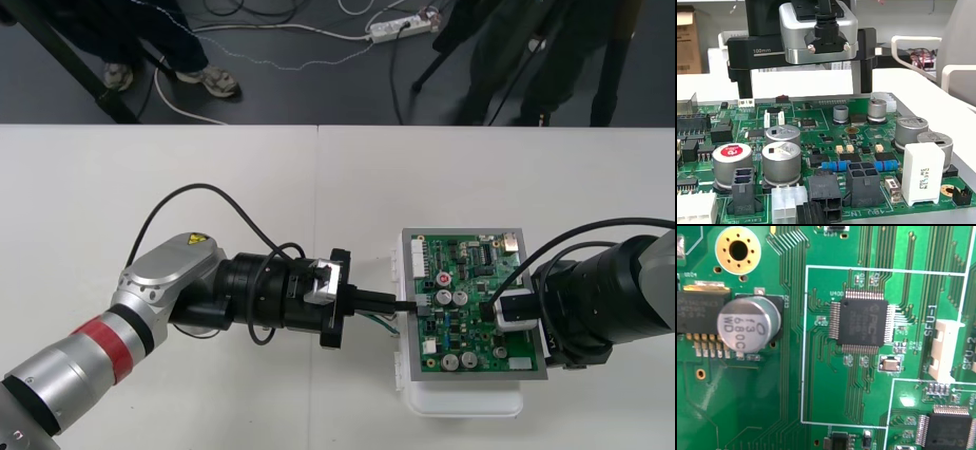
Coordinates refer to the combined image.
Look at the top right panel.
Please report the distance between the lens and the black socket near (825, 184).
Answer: 14.7 centimeters
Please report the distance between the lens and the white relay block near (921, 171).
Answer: 14.9 centimeters
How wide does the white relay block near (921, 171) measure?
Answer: 1.8 centimeters
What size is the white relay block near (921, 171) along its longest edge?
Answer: 2.8 centimeters
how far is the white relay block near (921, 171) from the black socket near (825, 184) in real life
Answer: 4.4 centimeters
